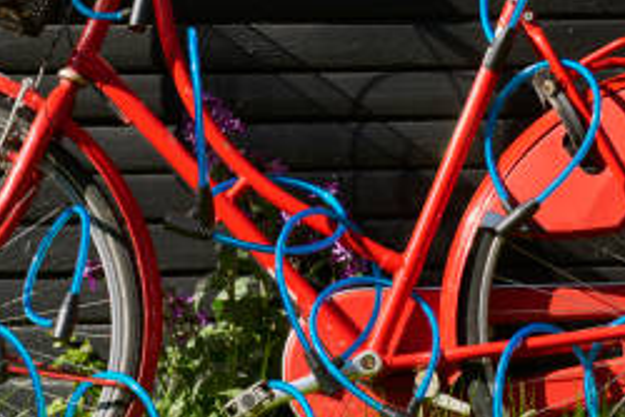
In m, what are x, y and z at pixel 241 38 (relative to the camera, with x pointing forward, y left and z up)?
(3.19, 0.18, 0.42)

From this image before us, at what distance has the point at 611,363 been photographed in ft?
8.84

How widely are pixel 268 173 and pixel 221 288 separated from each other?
292mm

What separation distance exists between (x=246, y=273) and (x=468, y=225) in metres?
0.59

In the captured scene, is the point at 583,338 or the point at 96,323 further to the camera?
the point at 96,323

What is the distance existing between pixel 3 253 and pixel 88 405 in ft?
1.82

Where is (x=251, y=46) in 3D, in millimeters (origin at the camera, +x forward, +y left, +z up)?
(3195, 153, 405)

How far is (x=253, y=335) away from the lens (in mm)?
2930

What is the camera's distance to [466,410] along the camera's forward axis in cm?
261

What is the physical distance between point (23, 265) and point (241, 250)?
0.67 meters

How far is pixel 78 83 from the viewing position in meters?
2.57

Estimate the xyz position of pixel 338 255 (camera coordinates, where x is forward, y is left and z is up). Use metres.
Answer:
(2.83, -0.06, -0.10)

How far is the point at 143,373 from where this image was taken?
2.61 meters

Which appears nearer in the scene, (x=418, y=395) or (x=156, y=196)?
(x=418, y=395)

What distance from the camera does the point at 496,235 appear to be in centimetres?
263

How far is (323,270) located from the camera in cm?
311

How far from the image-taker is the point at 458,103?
321 cm

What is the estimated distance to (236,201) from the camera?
9.68 ft

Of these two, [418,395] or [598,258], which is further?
[598,258]

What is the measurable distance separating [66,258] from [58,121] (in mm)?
692

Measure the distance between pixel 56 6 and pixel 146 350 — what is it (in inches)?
28.7
